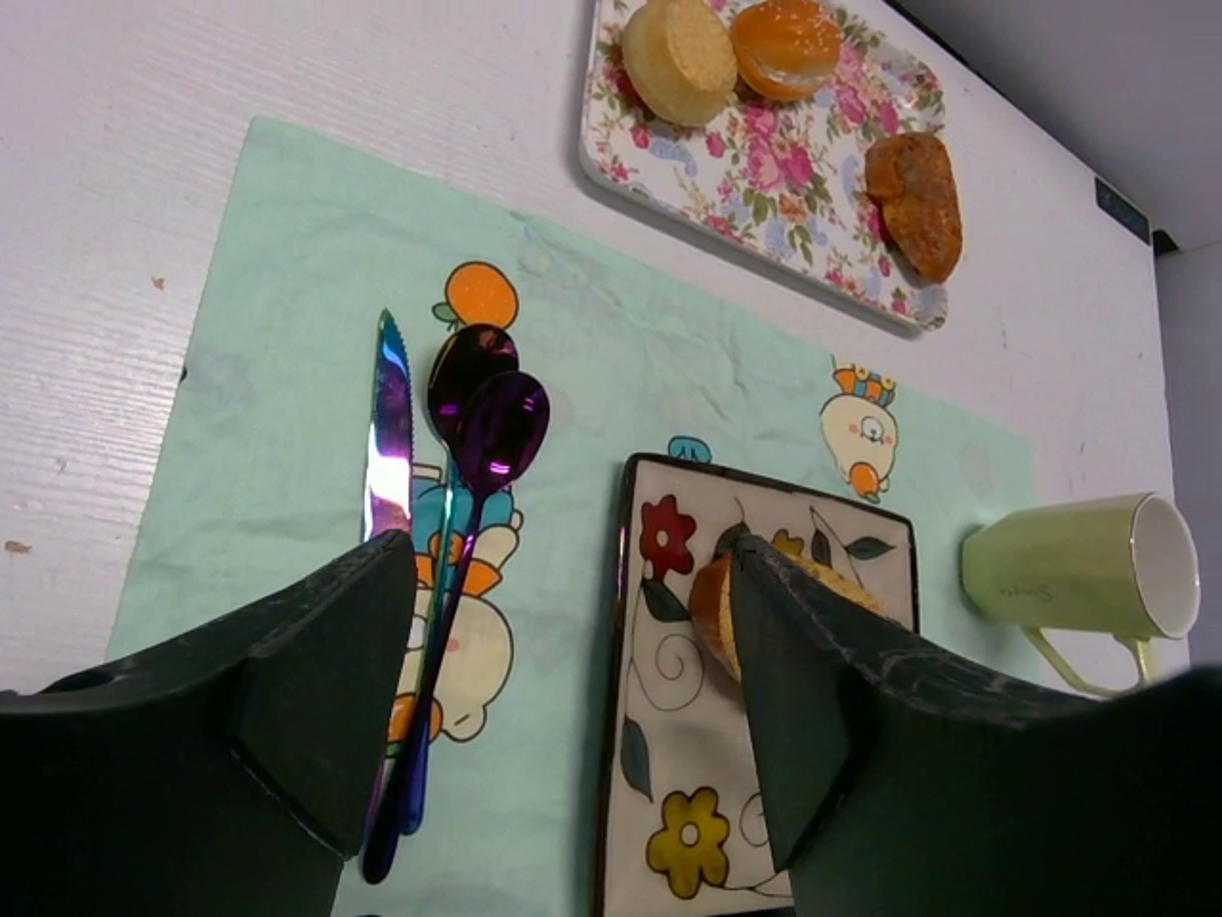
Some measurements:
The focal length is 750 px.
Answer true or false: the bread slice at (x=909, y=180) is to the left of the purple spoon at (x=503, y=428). false
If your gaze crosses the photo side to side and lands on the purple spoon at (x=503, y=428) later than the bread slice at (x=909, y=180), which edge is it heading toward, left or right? left
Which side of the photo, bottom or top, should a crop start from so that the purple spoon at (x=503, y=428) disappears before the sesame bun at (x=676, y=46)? bottom
